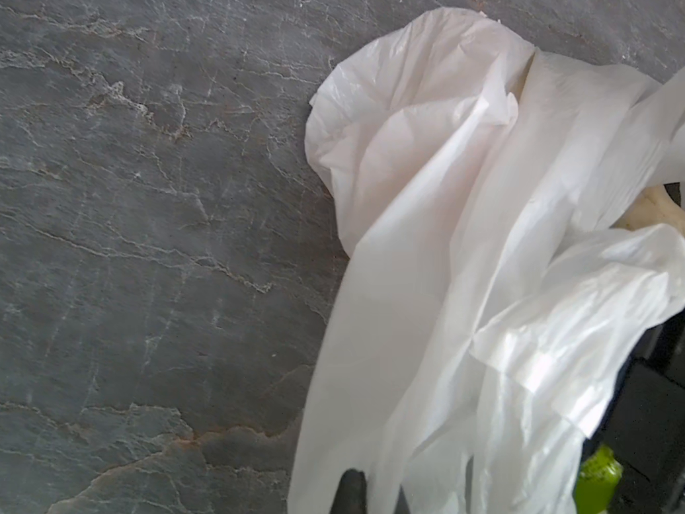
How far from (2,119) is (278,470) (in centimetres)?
18.1

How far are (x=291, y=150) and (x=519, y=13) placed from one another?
0.22 m

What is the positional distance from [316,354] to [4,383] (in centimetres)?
11.9

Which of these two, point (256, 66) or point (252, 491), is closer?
point (252, 491)

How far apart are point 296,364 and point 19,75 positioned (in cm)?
16.9

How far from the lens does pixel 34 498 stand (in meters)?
0.17

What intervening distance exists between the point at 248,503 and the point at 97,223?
0.417ft

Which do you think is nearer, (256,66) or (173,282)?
(173,282)

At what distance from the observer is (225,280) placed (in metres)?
0.21

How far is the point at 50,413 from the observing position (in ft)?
0.57

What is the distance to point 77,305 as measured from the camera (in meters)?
0.19

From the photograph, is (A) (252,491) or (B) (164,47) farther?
(B) (164,47)

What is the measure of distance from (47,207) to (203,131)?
0.07 metres

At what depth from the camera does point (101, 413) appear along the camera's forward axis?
180mm

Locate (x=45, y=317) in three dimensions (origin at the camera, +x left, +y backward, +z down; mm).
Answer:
(115, -181, 22)

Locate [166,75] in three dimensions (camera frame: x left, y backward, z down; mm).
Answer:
(85, -222, -83)

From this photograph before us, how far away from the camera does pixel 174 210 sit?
0.682 ft

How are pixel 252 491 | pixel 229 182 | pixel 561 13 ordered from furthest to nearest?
1. pixel 561 13
2. pixel 229 182
3. pixel 252 491

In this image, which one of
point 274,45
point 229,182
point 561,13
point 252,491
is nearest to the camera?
point 252,491

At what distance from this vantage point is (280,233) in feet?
0.73

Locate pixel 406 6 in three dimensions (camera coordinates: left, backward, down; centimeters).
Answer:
(-4.3, -28.8, -15.4)

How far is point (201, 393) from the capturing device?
193 millimetres

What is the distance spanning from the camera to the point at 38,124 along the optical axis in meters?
0.20
